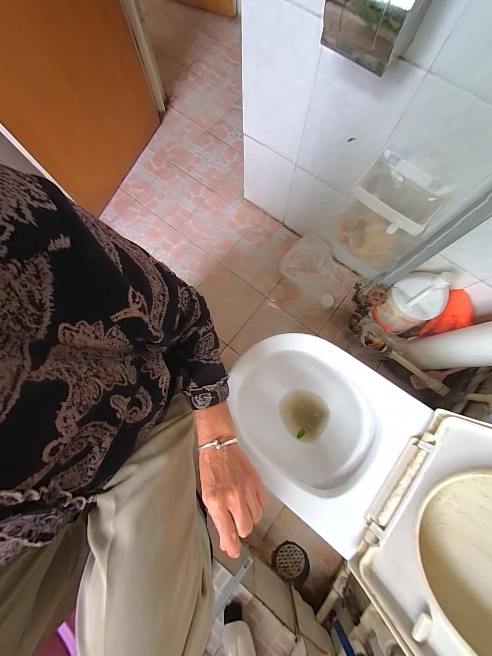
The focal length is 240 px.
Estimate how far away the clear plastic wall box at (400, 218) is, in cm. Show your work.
Endpoints: (420, 169), (355, 259)
True size ~ 30.2 cm
Size in the image = sqrt((420 - 355)**2 + (259 - 169)**2) = 111 px
Distance = focal length * true size / size in the image = 240 * 30.2 / 111 = 65.3 cm
